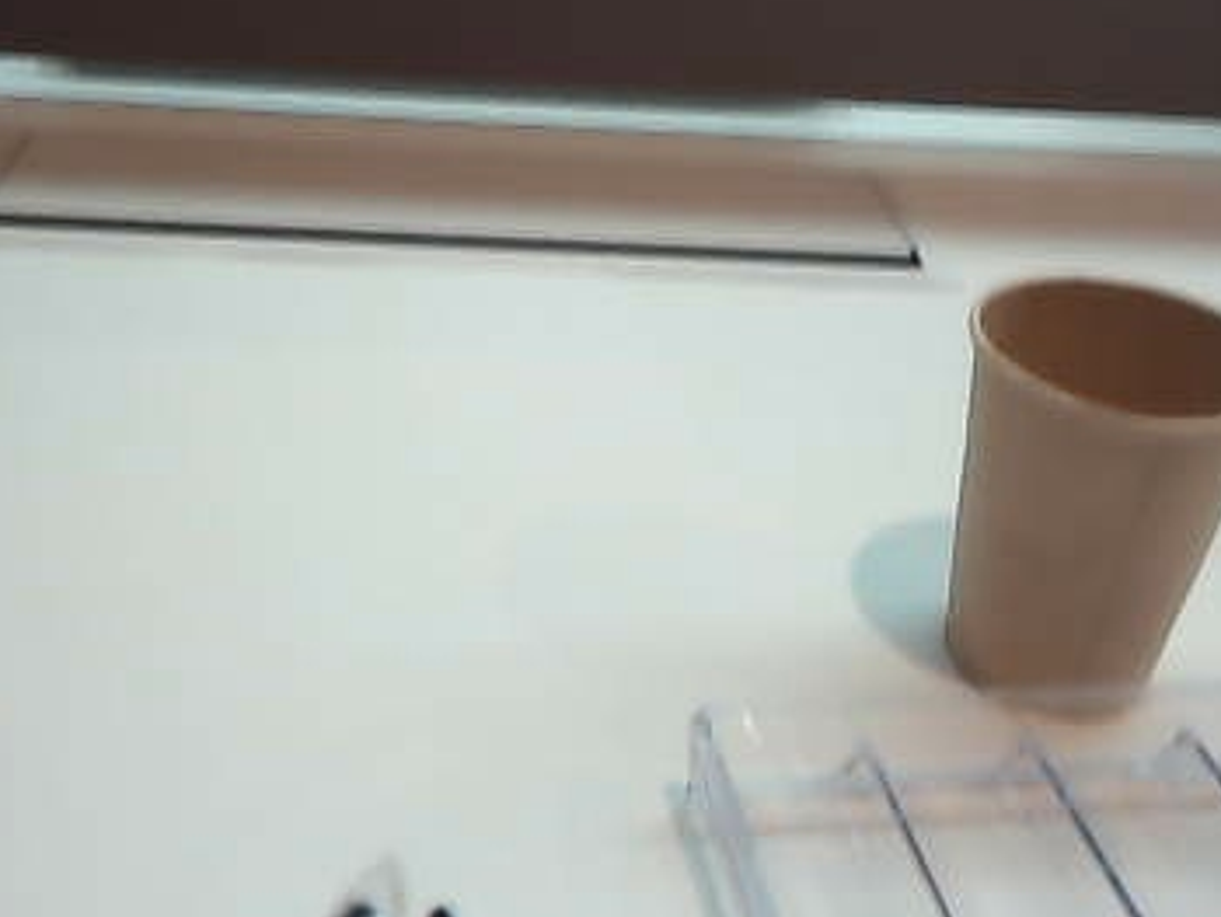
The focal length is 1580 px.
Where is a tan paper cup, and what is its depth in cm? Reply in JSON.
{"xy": [1149, 465], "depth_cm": 35.1}
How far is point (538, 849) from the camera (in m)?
0.347
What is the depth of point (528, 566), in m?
0.437
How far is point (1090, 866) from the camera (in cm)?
35.6
